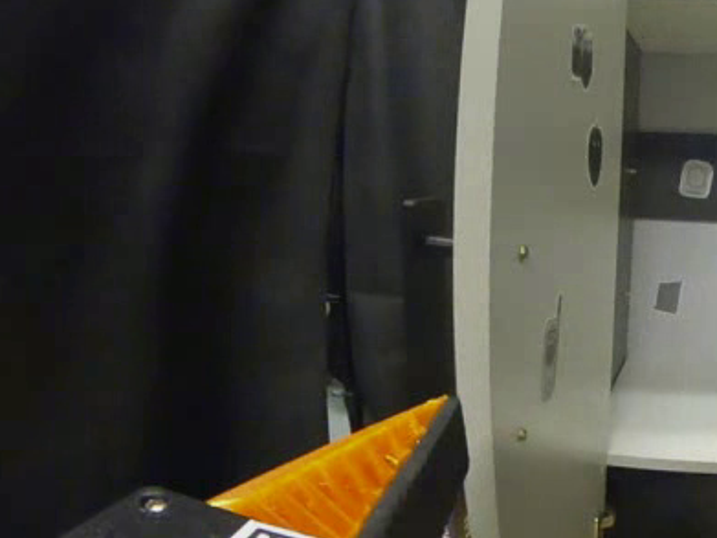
Point (569,423) is at a depth of 31.8 centimetres.
Seen from the camera, point (176,8) lies at a depth of 59.6 centimetres.
The camera's distance to point (217,485) comes out to 78.3 centimetres.
The estimated distance from point (176,8) to point (488,33) is 54.1 centimetres.
The picture puts point (351,2) at a depth of 81.3 centimetres.
The camera is separated from point (351,425) by 100.0 centimetres.
Point (488,33) lies at roughly 18.2 centimetres from the camera.
